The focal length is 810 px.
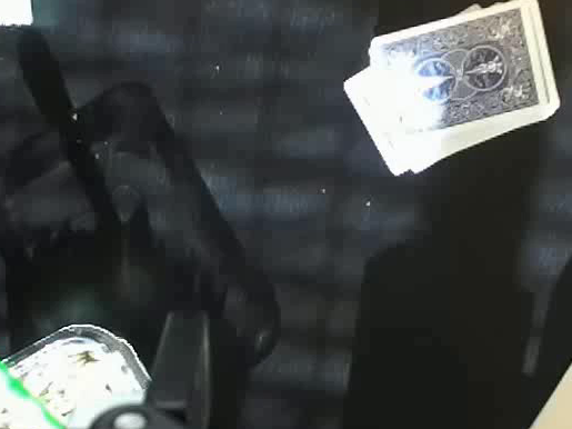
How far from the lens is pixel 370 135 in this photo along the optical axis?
481 millimetres

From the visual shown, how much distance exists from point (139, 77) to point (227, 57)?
0.180 ft

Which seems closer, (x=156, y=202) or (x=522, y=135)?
(x=522, y=135)

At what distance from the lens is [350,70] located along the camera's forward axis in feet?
1.558

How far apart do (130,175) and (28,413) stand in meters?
0.154

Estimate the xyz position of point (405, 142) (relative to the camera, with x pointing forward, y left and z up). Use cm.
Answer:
(47.9, -7.0, 4.2)

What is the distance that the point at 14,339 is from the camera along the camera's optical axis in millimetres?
532

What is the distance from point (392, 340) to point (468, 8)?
0.659 ft

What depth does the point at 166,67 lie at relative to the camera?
1.599 ft

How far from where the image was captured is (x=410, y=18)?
0.466 m

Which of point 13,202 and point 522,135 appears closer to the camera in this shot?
point 522,135

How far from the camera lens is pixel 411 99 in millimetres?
474

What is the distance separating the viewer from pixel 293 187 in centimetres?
49.2

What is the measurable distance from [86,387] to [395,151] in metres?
0.231

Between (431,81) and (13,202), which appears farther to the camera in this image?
(13,202)

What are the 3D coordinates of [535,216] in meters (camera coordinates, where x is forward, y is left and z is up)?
(0.478, -0.146, -0.001)

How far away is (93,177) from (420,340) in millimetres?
226

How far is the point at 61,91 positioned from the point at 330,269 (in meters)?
0.196

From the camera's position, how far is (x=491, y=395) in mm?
501

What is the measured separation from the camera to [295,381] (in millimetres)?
516

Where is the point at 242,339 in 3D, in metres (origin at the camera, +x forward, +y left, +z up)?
(0.516, 0.028, -0.080)
